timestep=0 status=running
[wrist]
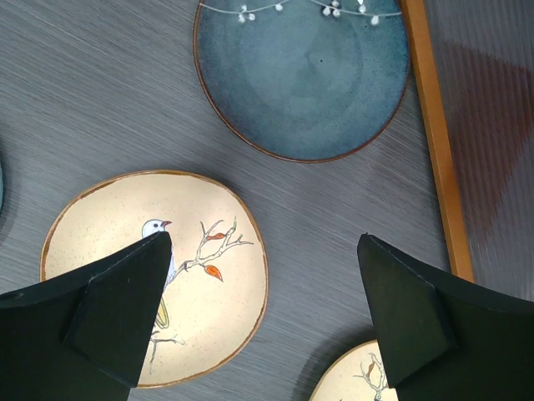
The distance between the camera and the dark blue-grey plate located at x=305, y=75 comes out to thirty-two centimetres.
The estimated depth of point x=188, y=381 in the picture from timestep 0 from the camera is thirty-three centimetres.
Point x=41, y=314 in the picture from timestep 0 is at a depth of seven centimetres.
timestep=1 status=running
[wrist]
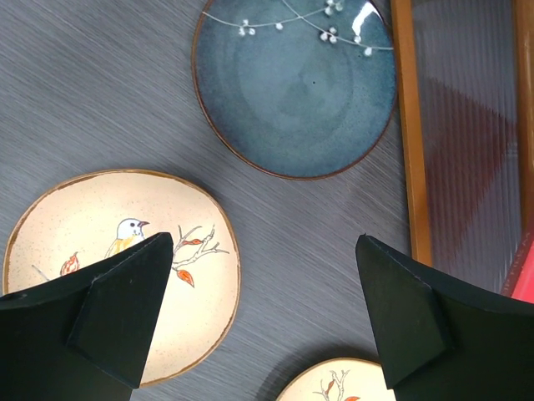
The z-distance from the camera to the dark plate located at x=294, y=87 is thirty-three centimetres.
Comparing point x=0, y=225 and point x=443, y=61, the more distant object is point x=443, y=61.
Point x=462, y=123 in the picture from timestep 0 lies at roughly thirty-six centimetres from the camera.
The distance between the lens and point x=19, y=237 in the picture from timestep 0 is twenty-nine centimetres.
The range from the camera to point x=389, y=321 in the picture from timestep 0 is eleven centimetres.
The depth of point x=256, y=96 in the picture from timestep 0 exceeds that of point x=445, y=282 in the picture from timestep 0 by twenty-three centimetres.
